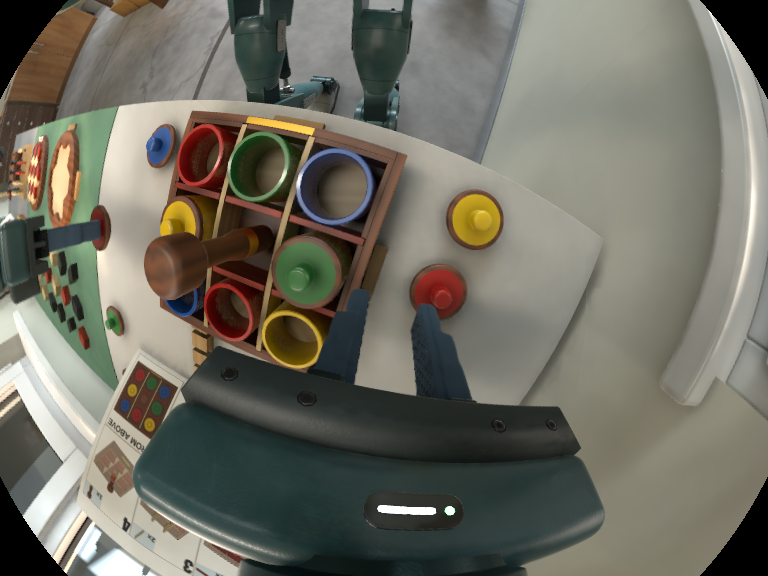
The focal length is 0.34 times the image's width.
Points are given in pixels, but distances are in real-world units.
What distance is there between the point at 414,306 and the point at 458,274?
0.05m

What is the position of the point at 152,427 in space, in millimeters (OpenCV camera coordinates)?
(-312, 188, 210)

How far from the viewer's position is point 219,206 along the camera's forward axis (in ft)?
0.57

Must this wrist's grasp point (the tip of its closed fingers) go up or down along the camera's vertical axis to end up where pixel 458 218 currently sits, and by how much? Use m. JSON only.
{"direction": "up", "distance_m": 0.072}

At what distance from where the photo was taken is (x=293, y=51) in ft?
2.47

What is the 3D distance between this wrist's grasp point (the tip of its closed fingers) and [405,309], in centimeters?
9.0

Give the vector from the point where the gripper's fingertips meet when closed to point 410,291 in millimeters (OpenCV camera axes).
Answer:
(19, -11, 72)

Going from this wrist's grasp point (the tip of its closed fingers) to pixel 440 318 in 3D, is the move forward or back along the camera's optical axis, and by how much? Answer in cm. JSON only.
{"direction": "forward", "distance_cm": 7.9}

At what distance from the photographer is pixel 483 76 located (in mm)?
783

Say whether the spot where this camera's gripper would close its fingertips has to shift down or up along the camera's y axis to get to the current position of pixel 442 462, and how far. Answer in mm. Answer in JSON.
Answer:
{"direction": "down", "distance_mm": 26}

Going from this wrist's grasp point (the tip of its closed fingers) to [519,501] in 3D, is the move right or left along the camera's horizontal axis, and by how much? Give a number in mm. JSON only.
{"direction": "right", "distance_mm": 25}

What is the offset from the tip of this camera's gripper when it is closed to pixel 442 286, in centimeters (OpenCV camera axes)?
(4.6, -1.5, 6.5)

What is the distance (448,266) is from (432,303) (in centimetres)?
3.6

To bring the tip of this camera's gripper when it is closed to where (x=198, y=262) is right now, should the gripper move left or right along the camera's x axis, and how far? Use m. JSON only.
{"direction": "left", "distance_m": 0.100}

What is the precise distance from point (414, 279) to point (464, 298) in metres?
0.05

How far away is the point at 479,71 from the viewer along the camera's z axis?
0.78 metres

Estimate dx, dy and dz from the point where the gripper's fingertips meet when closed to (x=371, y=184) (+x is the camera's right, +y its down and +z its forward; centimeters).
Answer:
(-1.2, -8.1, 0.6)

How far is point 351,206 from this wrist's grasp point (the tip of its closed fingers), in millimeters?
98

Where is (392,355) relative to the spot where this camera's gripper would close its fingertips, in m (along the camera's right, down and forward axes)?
(0.004, 0.055, 0.104)

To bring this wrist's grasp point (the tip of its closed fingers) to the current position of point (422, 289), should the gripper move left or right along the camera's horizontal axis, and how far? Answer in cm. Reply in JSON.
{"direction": "right", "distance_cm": 2.9}
